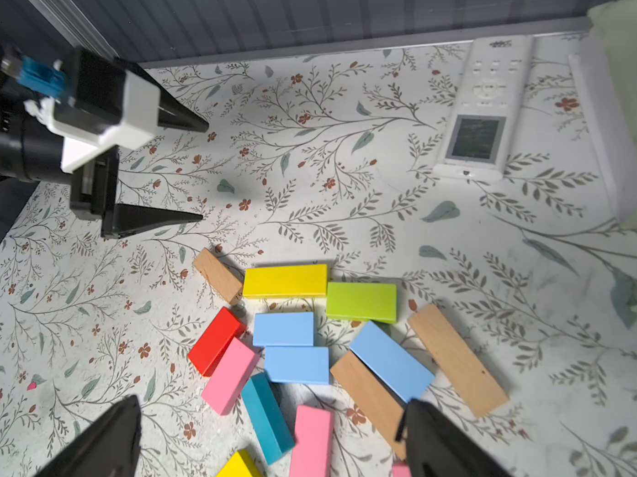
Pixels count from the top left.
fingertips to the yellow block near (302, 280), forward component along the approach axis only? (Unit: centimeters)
19.3
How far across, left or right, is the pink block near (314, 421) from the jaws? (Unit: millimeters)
30 to the right
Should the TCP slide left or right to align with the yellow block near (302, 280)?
right
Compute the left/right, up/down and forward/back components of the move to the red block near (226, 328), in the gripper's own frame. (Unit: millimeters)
52 to the left; 125 down; 181 forward
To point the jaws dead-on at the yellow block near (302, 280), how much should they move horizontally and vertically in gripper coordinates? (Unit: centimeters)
2.4 to the right; 7.8 down
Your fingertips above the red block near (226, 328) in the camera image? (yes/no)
no
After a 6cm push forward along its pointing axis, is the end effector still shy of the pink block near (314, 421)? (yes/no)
yes
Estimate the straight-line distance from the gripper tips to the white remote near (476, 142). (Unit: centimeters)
29.7
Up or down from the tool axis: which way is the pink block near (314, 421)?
down
